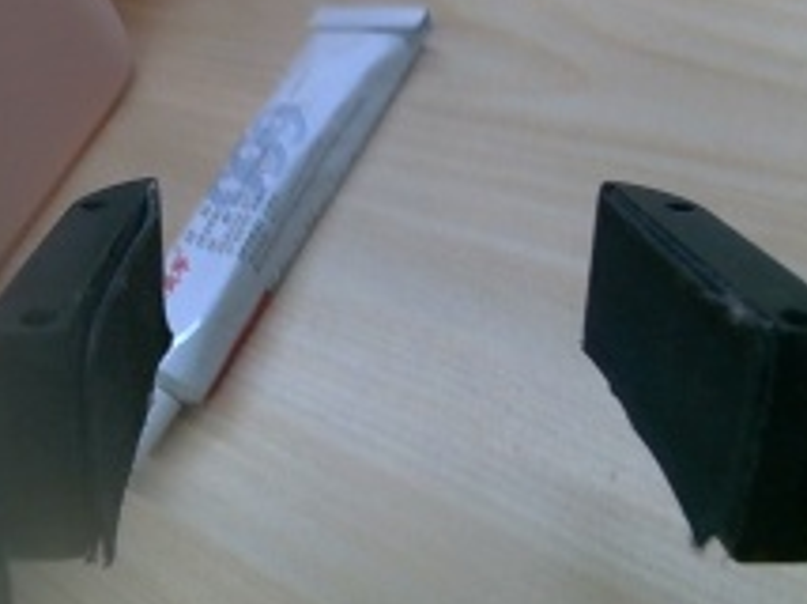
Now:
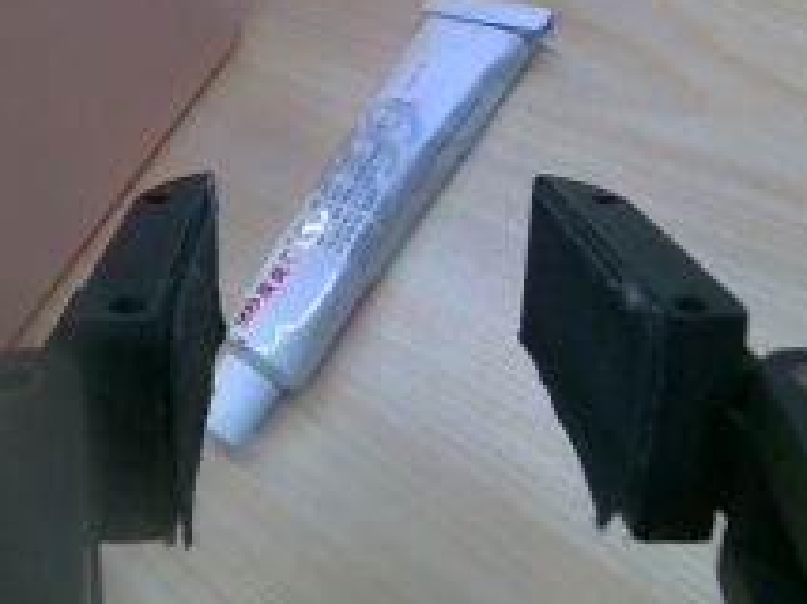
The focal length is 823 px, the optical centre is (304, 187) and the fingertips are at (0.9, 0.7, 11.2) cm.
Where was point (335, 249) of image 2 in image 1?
[225, 251]
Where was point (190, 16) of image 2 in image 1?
[78, 49]
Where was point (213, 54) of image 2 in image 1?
[106, 92]
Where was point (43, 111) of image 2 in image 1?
out of view
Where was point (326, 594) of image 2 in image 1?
out of view
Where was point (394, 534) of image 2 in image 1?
[311, 546]
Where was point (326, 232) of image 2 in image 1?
[216, 236]
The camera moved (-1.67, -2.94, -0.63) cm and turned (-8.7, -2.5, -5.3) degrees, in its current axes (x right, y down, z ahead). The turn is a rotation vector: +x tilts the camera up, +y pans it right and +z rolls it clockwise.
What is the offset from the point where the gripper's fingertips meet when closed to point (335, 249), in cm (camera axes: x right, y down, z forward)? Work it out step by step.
Match in image 1: (225, 251)
Lens distortion: small
Corrected for the turn = (225, 251) rotated by (8.7, 2.5, 5.3) degrees = (261, 120)
Disparity in y = 120 − 249 = -129 px
Pixels from centre = 120 − 187 = -67 px
Depth = (focal length × move down − pixels from centre × move ahead) / disparity = (823 × (-2.94) − (-67) × (-0.63)) / (-129) = (-2419.62 − 42.21) / (-129) = -2461.83 / (-129) = 19.1 cm
Right of the camera = (x − centre x) × depth / focal length = (335 − 304) × 19.1 / 823 = 0.7 cm
Down from the camera = (y − centre y) × depth / focal length = (249 − 187) × 19.1 / 823 = 1.4 cm
From the fingertips = (right, down, depth) − fingertips = (0.7, 1.4, 19.1) − (0.9, 0.7, 11.2) = (-0.2, 0.7, 7.9) cm
Is that point where the fingertips would close? no
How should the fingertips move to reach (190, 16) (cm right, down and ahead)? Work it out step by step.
Match in image 1: (78, 49)
Lens distortion: small
Corrected for the turn = (78, 49) rotated by (8.7, 2.5, 5.3) degrees = (128, -101)
Disparity in y = -101 − 16 = -117 px
Pixels from centre = -101 − 187 = -288 px
Depth = (focal length × move down − pixels from centre × move ahead) / disparity = (823 × (-2.94) − (-288) × (-0.63)) / (-117) = (-2419.62 − 181.44) / (-117) = -2601.06 / (-117) = 22.2 cm
Right of the camera = (x − centre x) × depth / focal length = (190 − 304) × 22.2 / 823 = -3.1 cm
Down from the camera = (y − centre y) × depth / focal length = (16 − 187) × 22.2 / 823 = -4.6 cm
From the fingertips = (right, down, depth) − fingertips = (-3.1, -4.6, 22.2) − (0.9, 0.7, 11.2) = (-4.0, -5.3, 11.0) cm
Is that point where the fingertips would close? no
